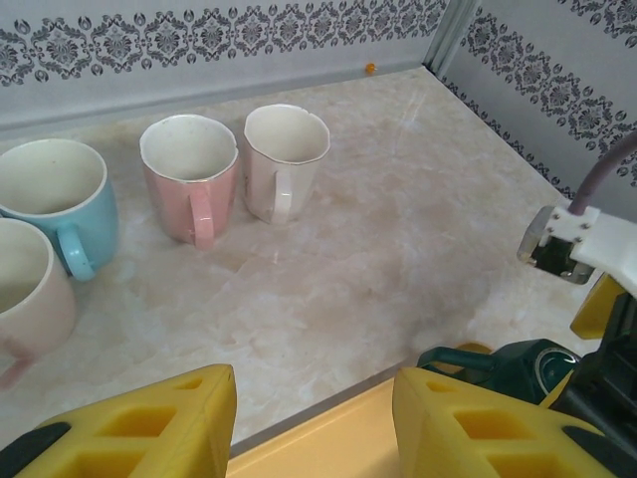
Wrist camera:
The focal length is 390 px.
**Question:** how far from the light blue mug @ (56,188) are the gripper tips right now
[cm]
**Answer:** 33.7

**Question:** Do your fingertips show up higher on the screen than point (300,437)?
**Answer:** Yes.

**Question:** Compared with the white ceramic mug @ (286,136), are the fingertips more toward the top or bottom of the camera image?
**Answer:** Bottom.

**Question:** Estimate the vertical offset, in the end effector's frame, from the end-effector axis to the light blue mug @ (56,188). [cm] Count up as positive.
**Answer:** -3.3

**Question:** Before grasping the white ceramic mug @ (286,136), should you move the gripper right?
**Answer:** No.

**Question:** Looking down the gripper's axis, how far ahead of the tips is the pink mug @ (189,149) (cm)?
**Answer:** 30.1

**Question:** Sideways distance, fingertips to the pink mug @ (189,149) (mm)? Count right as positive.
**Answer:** -119

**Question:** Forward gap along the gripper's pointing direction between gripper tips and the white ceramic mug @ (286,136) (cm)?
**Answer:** 34.4

